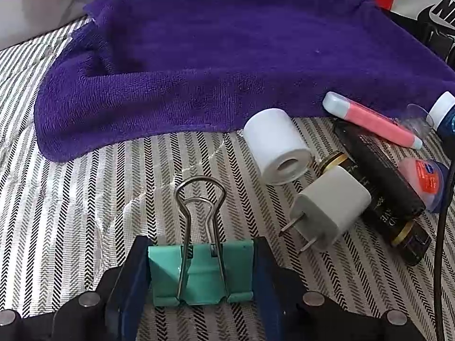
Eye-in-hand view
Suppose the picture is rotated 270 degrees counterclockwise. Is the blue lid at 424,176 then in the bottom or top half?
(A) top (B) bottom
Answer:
(B) bottom
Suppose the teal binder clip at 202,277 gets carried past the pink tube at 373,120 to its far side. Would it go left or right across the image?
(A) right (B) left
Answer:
(A) right
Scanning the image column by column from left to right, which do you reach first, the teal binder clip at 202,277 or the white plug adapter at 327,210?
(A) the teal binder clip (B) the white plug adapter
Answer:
(A) the teal binder clip
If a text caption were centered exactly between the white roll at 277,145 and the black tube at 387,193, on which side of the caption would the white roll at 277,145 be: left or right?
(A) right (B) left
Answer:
(B) left
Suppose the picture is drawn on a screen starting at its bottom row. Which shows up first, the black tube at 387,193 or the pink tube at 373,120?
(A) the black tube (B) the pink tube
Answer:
(A) the black tube
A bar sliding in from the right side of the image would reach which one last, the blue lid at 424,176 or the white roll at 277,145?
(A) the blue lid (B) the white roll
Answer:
(B) the white roll
